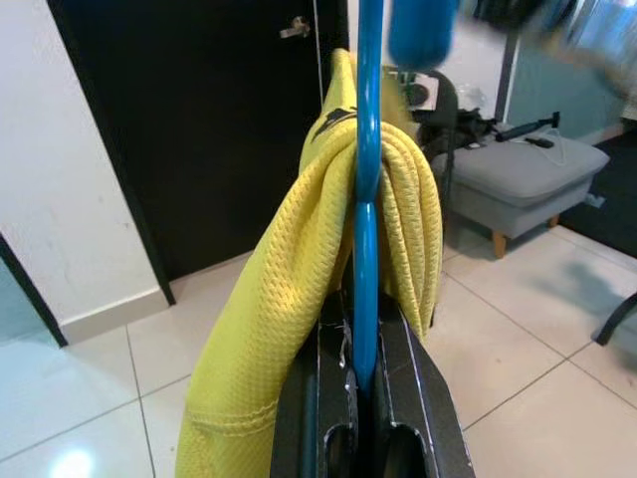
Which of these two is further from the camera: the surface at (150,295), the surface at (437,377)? surface at (150,295)
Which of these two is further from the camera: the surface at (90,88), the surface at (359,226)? surface at (90,88)
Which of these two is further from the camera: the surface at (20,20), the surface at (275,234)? surface at (20,20)
